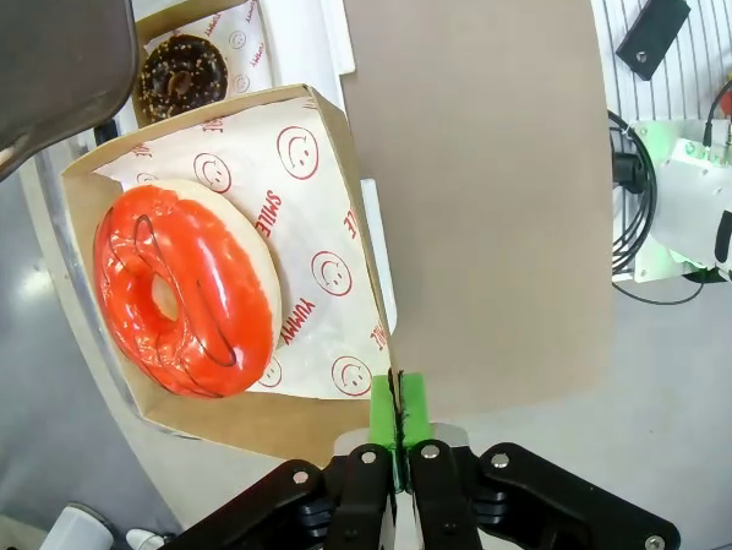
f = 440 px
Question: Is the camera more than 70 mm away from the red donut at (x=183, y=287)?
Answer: Yes.

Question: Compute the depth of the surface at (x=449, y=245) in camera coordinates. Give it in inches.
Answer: About 18 in from the camera.

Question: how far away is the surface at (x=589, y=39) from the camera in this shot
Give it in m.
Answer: Roughly 0.36 m from the viewpoint.

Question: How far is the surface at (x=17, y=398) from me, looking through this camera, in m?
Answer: 1.80 m.

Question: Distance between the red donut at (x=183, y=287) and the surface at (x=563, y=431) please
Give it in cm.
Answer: Just about 156 cm.

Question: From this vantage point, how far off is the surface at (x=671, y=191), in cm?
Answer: Around 48 cm.

